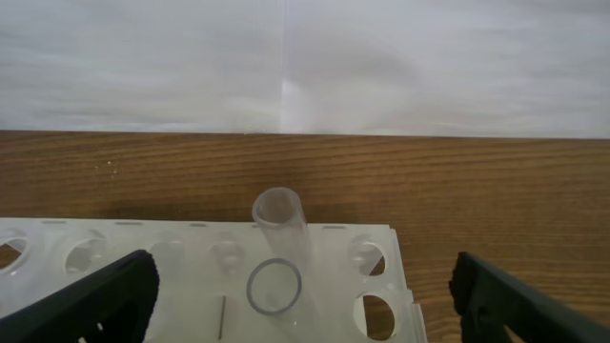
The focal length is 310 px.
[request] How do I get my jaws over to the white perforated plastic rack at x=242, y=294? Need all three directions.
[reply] 2.6 centimetres to the left, 3.0 centimetres down, 1.5 centimetres forward
